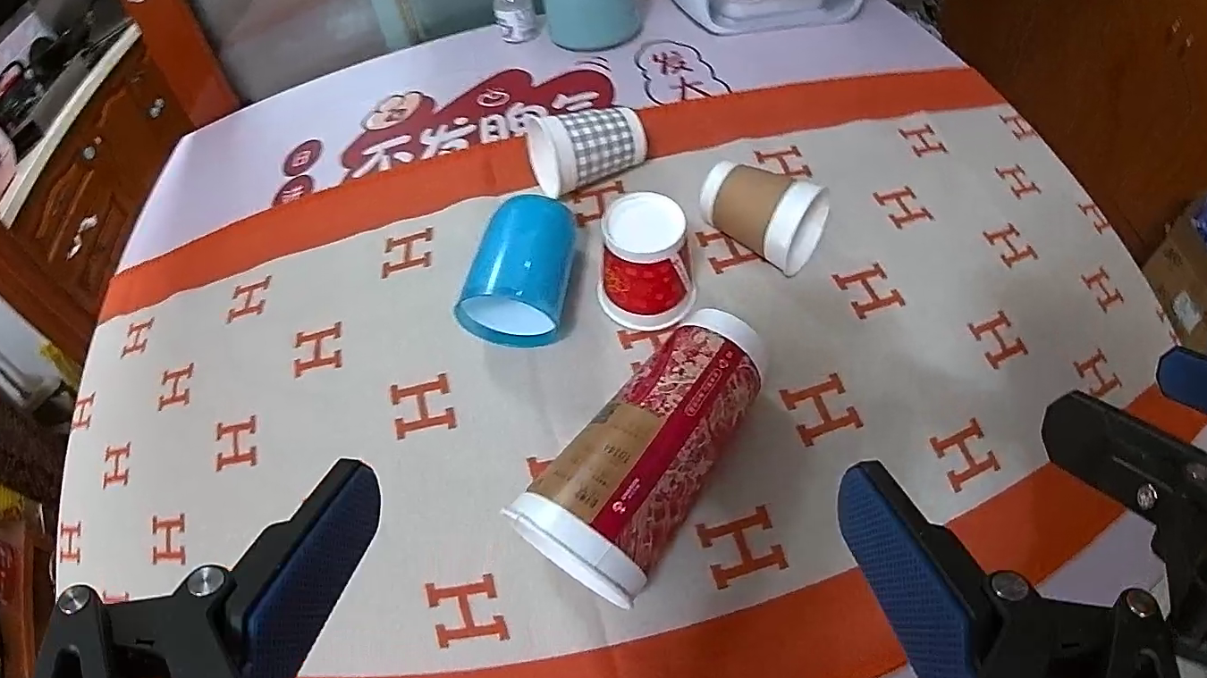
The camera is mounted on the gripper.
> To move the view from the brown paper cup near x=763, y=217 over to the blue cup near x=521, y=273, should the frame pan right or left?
Left.
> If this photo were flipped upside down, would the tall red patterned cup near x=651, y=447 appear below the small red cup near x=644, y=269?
No.
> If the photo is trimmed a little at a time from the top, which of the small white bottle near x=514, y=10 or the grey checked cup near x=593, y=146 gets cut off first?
The small white bottle.
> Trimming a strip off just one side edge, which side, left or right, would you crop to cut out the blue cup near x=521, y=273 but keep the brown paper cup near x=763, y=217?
Left.
